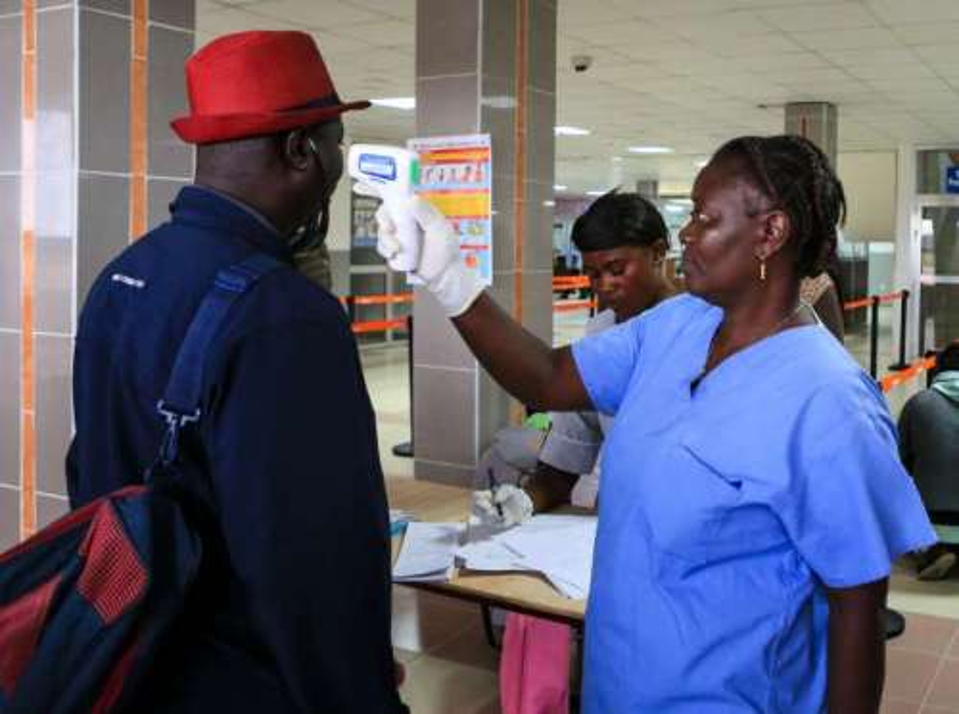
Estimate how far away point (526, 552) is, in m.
2.229
